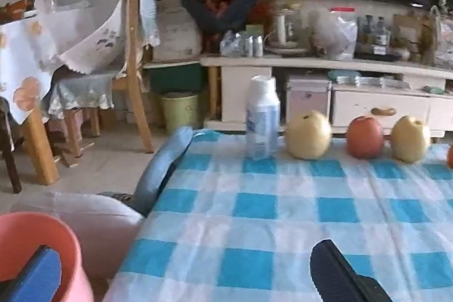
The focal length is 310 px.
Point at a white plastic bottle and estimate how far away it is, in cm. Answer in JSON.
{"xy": [264, 102], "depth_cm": 47.0}
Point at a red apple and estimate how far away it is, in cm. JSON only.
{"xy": [366, 135], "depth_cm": 46.1}
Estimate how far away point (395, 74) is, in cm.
130.1
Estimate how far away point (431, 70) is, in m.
1.181
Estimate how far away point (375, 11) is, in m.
1.353
